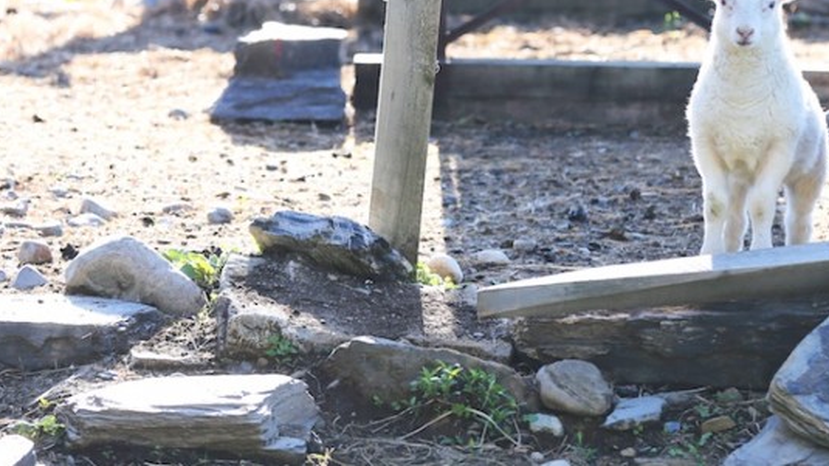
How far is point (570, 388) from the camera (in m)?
10.055
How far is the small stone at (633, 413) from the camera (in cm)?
996.9
